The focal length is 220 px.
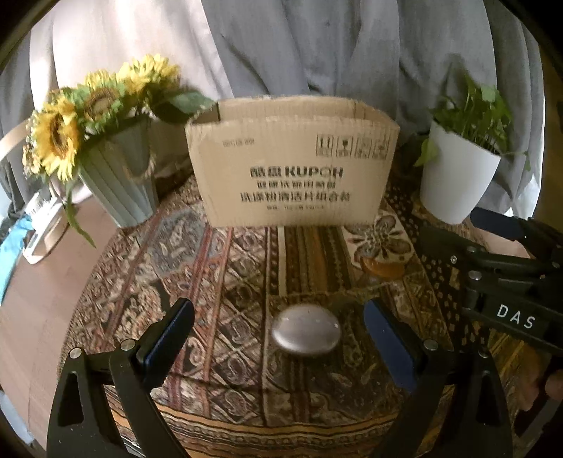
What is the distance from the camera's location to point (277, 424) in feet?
0.42

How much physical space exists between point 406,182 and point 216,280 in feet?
1.27

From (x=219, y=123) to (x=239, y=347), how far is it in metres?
0.21

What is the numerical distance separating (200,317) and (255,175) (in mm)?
162

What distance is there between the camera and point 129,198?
0.27m

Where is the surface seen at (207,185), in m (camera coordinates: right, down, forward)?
(-0.083, -0.062, 0.237)

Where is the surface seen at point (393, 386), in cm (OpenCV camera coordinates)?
(10.3, 13.3, 14.1)

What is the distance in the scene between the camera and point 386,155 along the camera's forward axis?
0.20 m

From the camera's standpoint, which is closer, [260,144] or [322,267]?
[260,144]

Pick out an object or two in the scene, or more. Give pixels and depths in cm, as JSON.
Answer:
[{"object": "open cardboard box", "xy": [292, 176], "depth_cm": 23.0}, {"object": "patterned tablecloth", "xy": [246, 268], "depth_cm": 24.6}]

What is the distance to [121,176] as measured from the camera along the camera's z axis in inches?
9.31

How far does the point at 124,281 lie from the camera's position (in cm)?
22.9

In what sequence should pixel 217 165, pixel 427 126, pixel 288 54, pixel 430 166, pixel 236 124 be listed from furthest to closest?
pixel 427 126 → pixel 430 166 → pixel 288 54 → pixel 217 165 → pixel 236 124

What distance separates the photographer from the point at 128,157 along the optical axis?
0.23m

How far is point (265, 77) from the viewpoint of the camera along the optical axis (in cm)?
28.5

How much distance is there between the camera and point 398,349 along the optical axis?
0.224 feet

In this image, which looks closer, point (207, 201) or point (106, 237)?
point (207, 201)

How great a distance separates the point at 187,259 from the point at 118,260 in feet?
0.40
